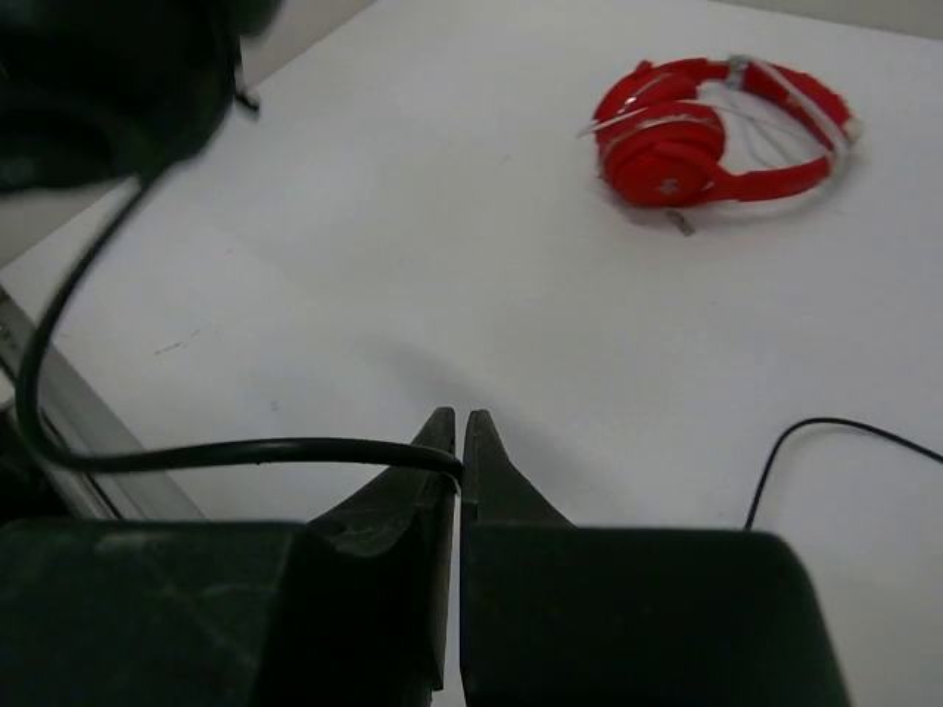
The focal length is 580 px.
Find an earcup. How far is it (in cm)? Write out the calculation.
Location: (650, 177)
Edge pixels: (660, 104), (665, 205)
Size in the image = √((665 − 660)² + (205 − 104)²) = 101 px
True size ≈ 7.3 cm
Distance = focal length × true size / size in the image = 580 × 7.3 / 101 = 41.9 cm
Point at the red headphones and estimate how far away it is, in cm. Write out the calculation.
Location: (659, 140)
Edge pixels: (596, 139), (853, 120)
Size in the image = √((853 − 596)² + (139 − 120)²) = 258 px
True size ≈ 19.5 cm
Distance = focal length × true size / size in the image = 580 × 19.5 / 258 = 43.8 cm
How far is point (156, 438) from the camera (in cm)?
42.6
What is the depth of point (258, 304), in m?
0.48
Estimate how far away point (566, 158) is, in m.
0.52
